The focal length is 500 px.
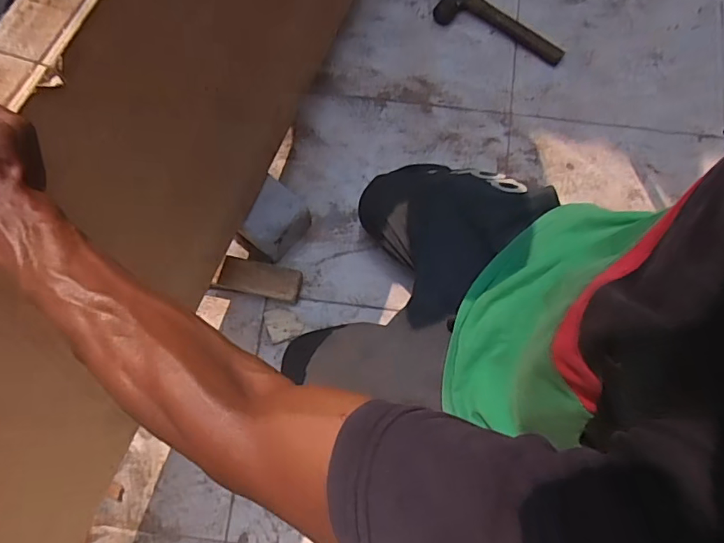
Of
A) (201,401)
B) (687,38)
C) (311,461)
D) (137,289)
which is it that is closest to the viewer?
(311,461)

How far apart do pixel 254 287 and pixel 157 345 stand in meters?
0.56

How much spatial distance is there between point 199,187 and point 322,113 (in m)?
0.31

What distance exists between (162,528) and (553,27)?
1.15 m

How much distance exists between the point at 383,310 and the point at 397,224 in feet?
0.59

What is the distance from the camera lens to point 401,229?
2.462ft

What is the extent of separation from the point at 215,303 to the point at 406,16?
666 mm

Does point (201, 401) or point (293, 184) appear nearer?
point (201, 401)

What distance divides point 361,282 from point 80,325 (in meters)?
0.60

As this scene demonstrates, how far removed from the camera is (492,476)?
197 mm

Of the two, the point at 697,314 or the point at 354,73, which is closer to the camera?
the point at 697,314

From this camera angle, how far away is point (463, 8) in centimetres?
98.2

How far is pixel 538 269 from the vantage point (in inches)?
21.79

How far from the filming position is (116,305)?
1.015 ft

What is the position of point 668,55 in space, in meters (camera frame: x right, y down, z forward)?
(0.599, -0.421, 0.979)

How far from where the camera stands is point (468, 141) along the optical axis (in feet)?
3.06

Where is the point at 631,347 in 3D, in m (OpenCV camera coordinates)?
(0.124, 0.035, 0.230)

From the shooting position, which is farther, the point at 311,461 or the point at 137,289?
the point at 137,289

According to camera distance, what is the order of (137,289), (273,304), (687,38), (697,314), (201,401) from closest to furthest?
(697,314)
(201,401)
(137,289)
(273,304)
(687,38)

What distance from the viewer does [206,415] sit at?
0.26 meters

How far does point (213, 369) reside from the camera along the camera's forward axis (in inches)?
11.27

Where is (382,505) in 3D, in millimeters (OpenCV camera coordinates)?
(9, 98, 210)

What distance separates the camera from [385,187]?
77.6 centimetres
